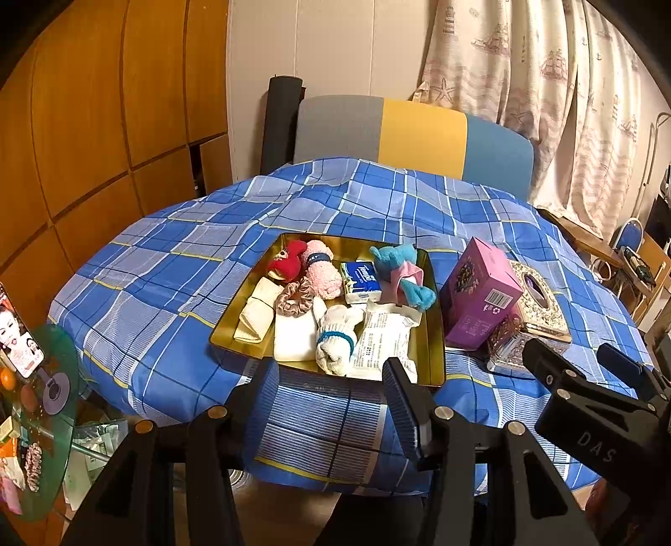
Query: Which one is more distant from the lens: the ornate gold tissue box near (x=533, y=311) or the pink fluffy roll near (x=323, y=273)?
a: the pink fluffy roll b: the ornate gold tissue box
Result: a
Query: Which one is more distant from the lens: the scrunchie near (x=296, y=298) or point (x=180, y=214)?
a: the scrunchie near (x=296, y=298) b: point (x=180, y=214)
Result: b
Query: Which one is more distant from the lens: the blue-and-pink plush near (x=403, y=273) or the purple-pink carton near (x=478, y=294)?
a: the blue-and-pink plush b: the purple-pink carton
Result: a
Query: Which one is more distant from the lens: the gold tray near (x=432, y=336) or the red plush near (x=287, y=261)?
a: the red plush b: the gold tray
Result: a
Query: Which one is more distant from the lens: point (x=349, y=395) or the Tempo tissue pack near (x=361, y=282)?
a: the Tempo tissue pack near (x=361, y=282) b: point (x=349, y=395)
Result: a
